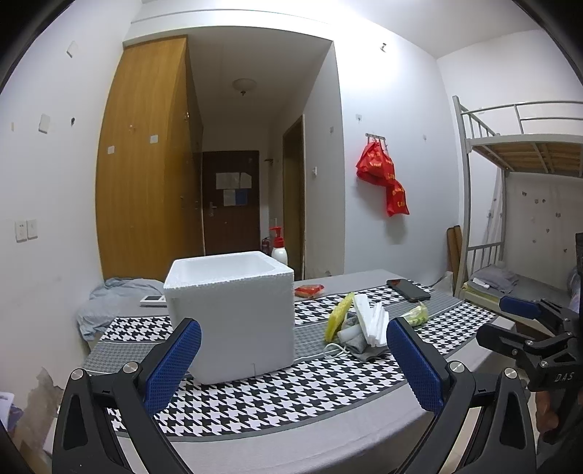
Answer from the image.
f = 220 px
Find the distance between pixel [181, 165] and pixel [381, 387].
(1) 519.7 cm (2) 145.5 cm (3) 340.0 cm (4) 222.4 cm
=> 4
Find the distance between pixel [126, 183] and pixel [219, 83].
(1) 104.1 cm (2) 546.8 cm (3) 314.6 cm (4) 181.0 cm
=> 4
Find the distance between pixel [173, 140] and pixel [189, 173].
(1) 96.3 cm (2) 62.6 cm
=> 1
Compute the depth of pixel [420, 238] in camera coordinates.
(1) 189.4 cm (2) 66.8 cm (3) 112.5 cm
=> 1
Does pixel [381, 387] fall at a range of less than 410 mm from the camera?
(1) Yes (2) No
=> 1
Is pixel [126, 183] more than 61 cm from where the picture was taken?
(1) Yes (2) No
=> 1
